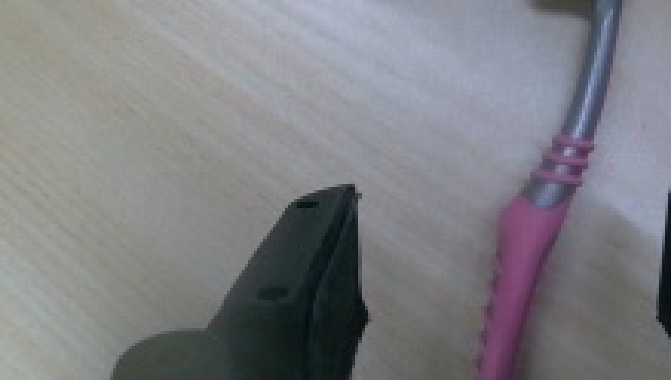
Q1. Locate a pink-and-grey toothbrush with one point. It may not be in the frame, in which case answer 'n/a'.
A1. (525, 274)

